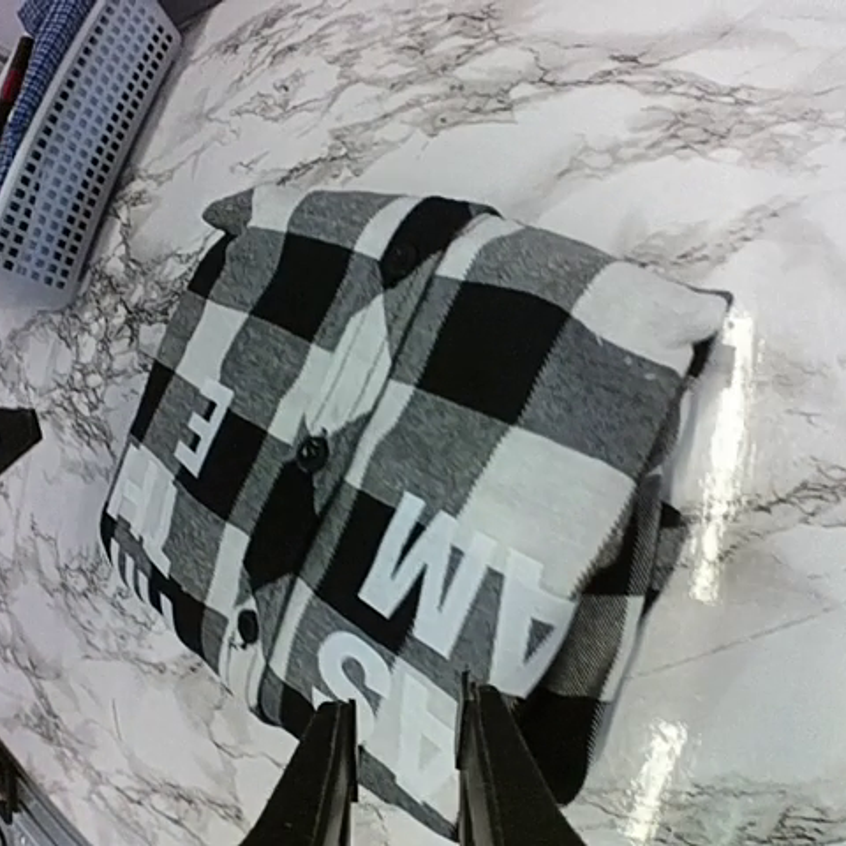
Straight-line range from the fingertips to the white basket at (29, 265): 446 millimetres.
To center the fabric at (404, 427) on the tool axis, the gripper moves 6 millimetres right and 5 millimetres up.
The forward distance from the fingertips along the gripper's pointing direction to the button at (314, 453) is 114 millimetres.
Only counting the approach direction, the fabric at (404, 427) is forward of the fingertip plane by 102 millimetres.
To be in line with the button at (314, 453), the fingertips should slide 23 millimetres left.
